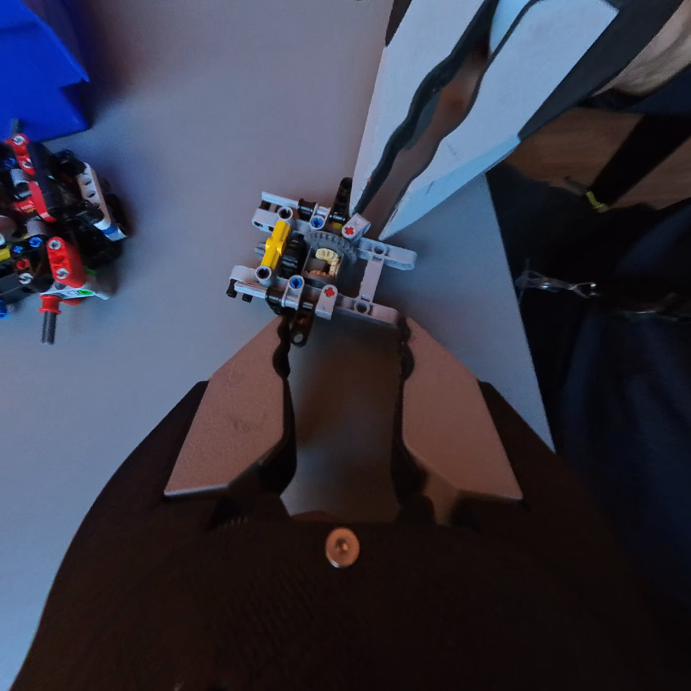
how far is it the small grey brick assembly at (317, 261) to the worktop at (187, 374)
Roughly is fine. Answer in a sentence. It comes to 9 centimetres.
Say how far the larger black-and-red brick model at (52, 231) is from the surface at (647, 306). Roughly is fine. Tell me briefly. About 32 centimetres.
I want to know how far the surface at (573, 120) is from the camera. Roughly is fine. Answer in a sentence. Its depth is about 110 centimetres.
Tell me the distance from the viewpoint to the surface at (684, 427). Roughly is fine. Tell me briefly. Somewhere near 16 centimetres.
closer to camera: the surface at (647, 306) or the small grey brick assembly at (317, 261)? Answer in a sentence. The small grey brick assembly at (317, 261) is closest.
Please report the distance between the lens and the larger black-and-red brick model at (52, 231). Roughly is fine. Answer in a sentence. It's about 14 centimetres away.
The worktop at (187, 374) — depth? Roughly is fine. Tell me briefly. Close to 15 centimetres.
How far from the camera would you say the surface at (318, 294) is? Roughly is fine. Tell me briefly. Roughly 14 centimetres from the viewpoint.
